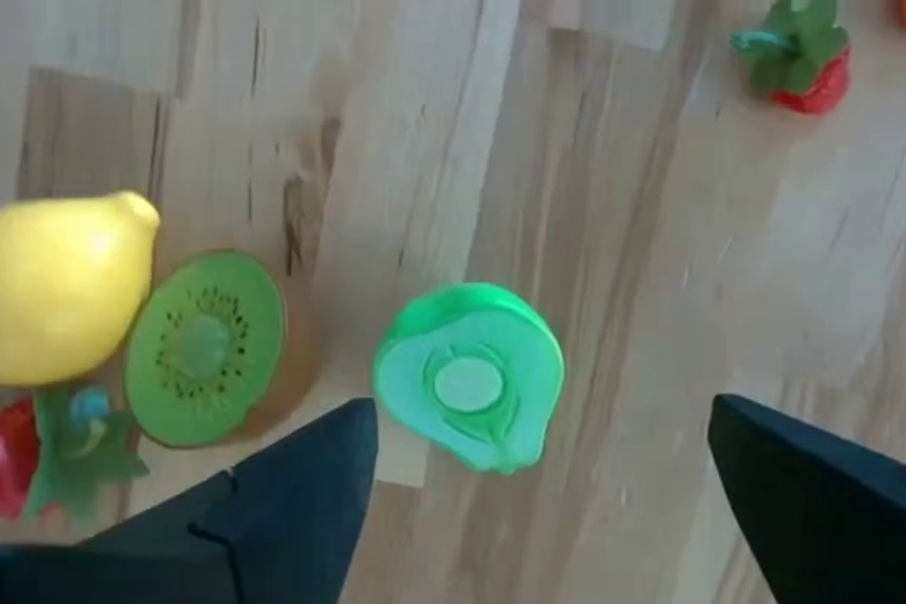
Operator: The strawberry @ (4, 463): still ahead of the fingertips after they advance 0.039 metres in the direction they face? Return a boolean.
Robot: false
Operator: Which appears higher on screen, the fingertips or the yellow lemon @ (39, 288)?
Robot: the yellow lemon @ (39, 288)
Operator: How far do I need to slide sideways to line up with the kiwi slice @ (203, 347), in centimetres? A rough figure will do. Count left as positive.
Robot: +8
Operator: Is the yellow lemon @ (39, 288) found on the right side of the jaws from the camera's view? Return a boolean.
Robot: false
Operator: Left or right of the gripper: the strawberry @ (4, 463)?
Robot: left
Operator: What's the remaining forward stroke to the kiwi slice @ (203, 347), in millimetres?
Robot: 26
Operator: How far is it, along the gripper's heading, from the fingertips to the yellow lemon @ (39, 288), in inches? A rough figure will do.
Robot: 1
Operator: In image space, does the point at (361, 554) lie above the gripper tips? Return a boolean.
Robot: false
